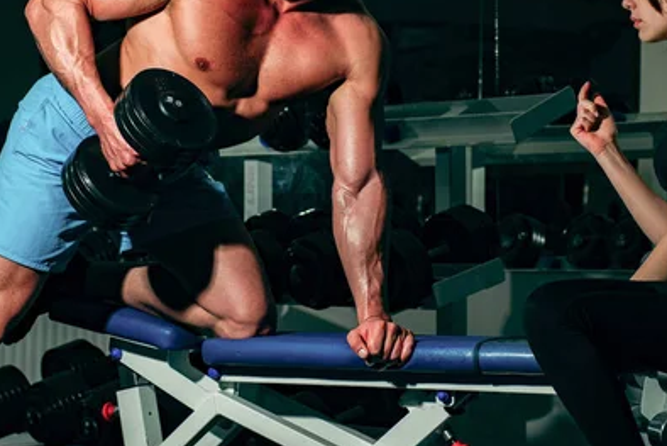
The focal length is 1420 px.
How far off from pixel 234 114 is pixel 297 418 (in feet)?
1.97

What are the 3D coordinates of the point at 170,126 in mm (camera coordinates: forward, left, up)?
(2404, 277, 164)

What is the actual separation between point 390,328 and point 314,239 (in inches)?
35.7

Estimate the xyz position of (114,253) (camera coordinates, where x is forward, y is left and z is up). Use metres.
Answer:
(4.02, 0.62, -0.09)

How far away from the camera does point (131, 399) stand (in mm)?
2896

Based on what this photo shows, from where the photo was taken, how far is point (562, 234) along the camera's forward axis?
4.63 meters

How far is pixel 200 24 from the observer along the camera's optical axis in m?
2.71

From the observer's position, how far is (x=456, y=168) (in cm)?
413

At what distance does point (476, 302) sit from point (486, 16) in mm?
1177

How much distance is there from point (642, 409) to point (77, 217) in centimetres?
113

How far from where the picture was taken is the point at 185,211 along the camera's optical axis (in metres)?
2.89

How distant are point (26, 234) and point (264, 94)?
0.54 m

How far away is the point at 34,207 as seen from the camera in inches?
106

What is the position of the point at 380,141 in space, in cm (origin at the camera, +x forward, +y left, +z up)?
(280, -9, 16)

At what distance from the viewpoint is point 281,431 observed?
2.62m

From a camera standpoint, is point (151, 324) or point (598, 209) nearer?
point (151, 324)

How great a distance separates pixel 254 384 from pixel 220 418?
9 centimetres

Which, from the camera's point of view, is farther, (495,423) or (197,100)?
(495,423)

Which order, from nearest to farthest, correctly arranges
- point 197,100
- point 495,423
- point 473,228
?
point 197,100
point 473,228
point 495,423

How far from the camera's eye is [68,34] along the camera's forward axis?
2.66m

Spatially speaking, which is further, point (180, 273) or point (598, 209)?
point (598, 209)

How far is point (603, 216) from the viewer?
4642 mm

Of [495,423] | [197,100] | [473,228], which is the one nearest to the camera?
[197,100]
